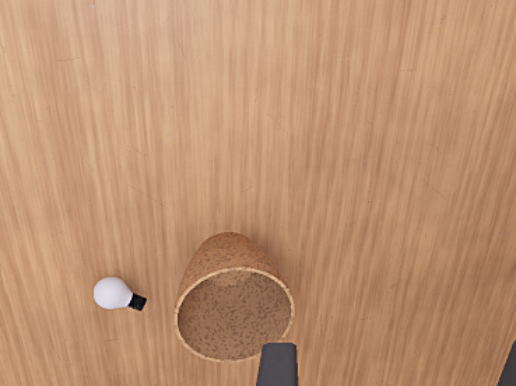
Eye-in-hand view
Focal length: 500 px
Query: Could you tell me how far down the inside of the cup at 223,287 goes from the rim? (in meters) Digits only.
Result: 0.073
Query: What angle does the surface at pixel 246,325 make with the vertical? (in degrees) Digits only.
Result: 11
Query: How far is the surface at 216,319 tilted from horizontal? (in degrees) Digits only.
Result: 77
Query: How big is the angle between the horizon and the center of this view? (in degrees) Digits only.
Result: 64
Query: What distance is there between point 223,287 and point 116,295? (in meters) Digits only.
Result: 0.084
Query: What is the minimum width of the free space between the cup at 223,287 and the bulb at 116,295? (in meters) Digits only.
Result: 0.038
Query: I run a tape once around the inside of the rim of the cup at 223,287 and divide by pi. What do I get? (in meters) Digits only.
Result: 0.078
